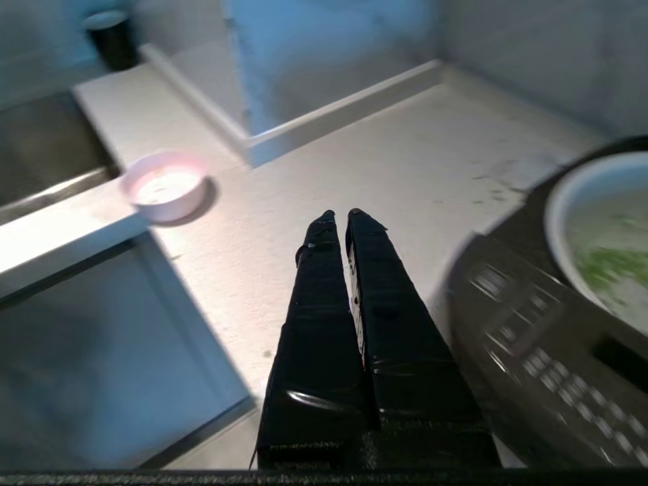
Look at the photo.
By my estimate, the bowl located at [164, 183] is 65.8cm from the camera.
A string stretched from the bowl located at [164, 183] to the pot located at [643, 223] would measure 60.3cm.
The camera is separated from point [337, 33] by 63.3cm.
Of point [230, 415] and the pot located at [643, 223], the more remote from the camera is point [230, 415].
Measured from the camera, the farther of point [477, 196] and point [20, 75] is point [20, 75].
The camera is separated from point [124, 211] by 62.2cm.
Point [235, 232] is at a depth of 58.1cm.
The vector from point [477, 196] to point [124, 211] has a length of 50.1cm.
